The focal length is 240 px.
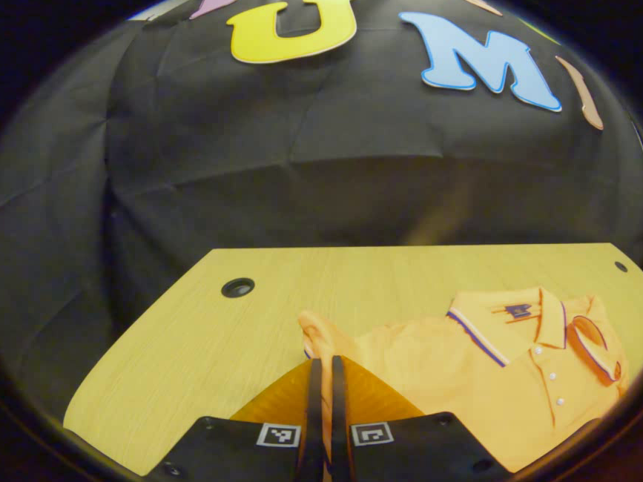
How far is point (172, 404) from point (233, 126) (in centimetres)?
57.3

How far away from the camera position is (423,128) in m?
0.379

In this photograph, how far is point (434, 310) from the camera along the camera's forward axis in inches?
10.15

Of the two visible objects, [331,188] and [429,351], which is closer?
[429,351]

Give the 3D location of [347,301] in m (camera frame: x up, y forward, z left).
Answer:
(-0.089, 0.296, -0.034)

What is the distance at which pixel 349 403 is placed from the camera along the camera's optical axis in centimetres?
8.3

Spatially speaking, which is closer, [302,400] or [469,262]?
[302,400]

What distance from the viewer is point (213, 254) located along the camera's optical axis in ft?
1.518

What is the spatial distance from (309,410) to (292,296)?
0.793 ft

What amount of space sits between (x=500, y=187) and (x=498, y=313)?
1.057ft

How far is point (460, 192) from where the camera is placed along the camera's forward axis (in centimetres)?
40.9

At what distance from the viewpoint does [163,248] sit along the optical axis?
628mm

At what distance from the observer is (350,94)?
0.386 metres

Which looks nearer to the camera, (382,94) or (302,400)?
(302,400)

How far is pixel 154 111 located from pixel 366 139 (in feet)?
2.009

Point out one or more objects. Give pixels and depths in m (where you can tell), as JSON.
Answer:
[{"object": "pale wooden table", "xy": [199, 337], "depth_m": 0.240}, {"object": "orange short-sleeved polo shirt", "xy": [488, 367]}]

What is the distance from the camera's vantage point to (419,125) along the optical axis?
379 mm

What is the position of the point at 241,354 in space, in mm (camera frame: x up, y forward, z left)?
(-137, 216, 87)
